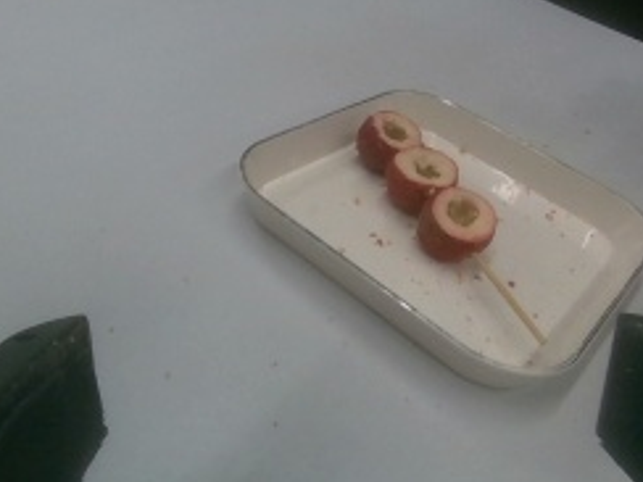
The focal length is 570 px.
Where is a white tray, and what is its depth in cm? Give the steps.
Position in the image: (570, 251)
Opposite edges: (317, 121), (599, 329)
Apparent size = √((599 - 317)² + (329 - 121)²) = 350 px
True size ≈ 15.1 cm
Depth = focal length × true size / apparent size = 570 × 15.1 / 350 = 24.6 cm
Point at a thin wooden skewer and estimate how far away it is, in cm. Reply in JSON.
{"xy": [488, 269], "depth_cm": 22.8}
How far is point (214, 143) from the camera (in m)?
0.270
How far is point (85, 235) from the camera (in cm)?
21.2
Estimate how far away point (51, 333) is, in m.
0.083
